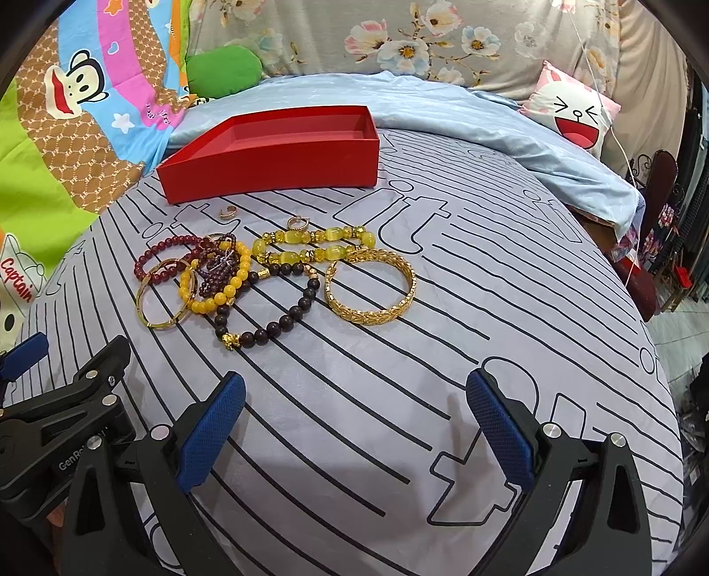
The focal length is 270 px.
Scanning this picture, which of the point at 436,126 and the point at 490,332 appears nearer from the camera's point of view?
the point at 490,332

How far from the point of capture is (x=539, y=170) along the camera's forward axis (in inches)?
16.49

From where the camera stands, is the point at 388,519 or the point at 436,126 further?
the point at 436,126

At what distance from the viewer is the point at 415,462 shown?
0.336 ft

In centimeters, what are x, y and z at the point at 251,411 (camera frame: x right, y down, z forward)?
(-5.0, 5.5, 11.8)

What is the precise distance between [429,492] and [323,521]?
0.046m

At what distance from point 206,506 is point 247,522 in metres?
0.021

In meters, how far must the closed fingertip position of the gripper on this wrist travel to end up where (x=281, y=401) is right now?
0.040

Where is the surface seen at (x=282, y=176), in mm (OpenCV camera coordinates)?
(-72, -118, 242)

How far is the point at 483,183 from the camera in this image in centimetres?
28.3

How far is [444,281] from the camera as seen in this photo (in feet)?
0.575

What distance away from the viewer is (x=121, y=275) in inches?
7.05

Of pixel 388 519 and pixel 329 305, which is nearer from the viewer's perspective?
pixel 388 519

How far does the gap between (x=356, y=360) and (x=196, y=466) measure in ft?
0.307

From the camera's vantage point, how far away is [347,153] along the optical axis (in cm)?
22.7

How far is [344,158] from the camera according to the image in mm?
230

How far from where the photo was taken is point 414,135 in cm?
40.2

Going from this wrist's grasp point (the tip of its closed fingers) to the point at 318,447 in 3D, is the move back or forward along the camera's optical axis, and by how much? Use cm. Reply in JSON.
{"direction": "back", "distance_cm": 2.1}

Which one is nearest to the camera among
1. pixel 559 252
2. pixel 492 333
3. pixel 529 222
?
pixel 492 333

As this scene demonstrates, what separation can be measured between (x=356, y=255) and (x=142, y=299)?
0.168m

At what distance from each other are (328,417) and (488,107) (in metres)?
1.064

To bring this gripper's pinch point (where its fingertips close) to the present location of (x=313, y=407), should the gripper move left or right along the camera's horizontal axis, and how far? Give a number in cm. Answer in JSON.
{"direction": "left", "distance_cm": 2.1}

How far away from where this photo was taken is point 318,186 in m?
0.253

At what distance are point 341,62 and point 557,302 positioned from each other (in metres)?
1.231

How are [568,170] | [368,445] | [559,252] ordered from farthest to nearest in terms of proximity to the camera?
[568,170], [559,252], [368,445]

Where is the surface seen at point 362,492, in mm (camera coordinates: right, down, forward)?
(3, 81, 94)

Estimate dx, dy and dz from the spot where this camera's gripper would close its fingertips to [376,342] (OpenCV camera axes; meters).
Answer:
(0.010, -0.013, 0.016)
